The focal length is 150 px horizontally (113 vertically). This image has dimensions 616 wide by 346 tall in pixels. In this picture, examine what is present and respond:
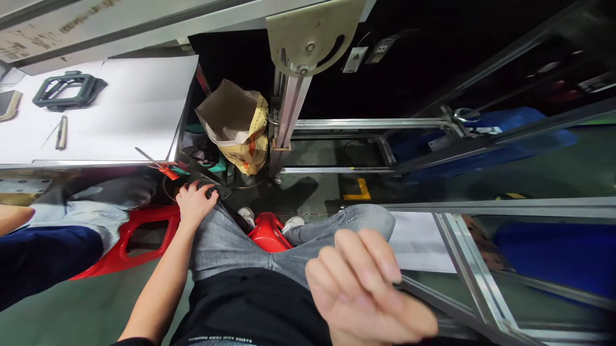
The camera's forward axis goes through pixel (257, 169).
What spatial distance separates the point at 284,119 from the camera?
381mm

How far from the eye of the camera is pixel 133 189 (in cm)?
68.2

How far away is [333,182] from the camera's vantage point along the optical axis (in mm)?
1090

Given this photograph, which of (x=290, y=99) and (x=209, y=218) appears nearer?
(x=290, y=99)

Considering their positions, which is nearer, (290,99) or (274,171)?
(290,99)

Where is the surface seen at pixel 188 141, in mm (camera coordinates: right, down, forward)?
(-487, -264, 1071)

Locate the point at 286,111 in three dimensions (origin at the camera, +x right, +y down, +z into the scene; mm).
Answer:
(66, -179, 348)

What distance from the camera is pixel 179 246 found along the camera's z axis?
34.9cm

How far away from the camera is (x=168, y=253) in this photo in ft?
1.120

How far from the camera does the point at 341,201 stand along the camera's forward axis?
1.060 metres

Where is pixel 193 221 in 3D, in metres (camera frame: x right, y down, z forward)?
(-0.158, 0.169, 0.376)

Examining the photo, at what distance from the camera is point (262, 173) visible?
1.129 m

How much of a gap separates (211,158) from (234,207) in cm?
50.1

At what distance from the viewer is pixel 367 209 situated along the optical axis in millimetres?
432

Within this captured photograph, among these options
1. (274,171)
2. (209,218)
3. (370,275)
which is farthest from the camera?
(274,171)

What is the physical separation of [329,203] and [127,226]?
1.161 meters

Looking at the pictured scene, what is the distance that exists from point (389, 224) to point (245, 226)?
494mm

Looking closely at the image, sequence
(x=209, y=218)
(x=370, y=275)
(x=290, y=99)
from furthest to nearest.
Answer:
(x=209, y=218)
(x=290, y=99)
(x=370, y=275)

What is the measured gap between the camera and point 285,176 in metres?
1.116

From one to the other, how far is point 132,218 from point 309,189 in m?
1.063

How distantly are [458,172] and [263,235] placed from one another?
4.754ft

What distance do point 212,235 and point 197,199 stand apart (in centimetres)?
12.9
